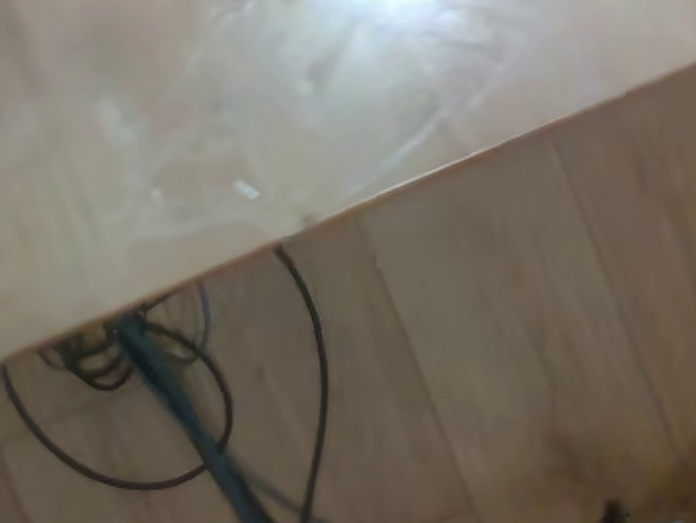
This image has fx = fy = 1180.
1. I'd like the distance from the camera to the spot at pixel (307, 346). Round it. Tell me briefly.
It's 109 centimeters away.
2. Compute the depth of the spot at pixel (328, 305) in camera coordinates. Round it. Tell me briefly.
Its depth is about 109 centimeters.
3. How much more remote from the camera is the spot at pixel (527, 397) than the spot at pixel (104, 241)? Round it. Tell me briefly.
77 centimeters.
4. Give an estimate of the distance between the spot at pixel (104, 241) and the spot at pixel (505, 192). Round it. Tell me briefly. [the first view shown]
It's about 79 centimeters.
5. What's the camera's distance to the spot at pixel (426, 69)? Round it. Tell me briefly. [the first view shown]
Its depth is about 35 centimeters.
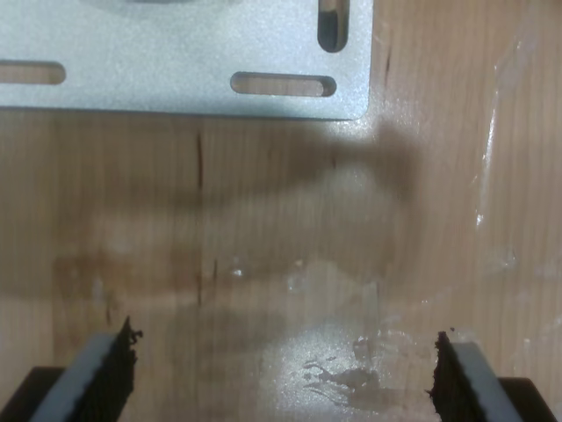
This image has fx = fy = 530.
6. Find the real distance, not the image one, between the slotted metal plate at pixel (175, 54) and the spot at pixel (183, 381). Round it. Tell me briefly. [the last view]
Somewhere around 10 centimeters.
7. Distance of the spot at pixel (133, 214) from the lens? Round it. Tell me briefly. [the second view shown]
The spot at pixel (133, 214) sits about 16 centimeters away.
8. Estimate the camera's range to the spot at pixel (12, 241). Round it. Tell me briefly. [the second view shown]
Its depth is about 16 centimeters.
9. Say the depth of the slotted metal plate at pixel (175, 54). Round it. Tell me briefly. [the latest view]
I'd estimate 16 centimeters.
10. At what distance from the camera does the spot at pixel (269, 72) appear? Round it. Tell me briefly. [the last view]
Close to 16 centimeters.
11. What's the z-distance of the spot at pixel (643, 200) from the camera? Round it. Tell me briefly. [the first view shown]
The depth is 111 centimeters.
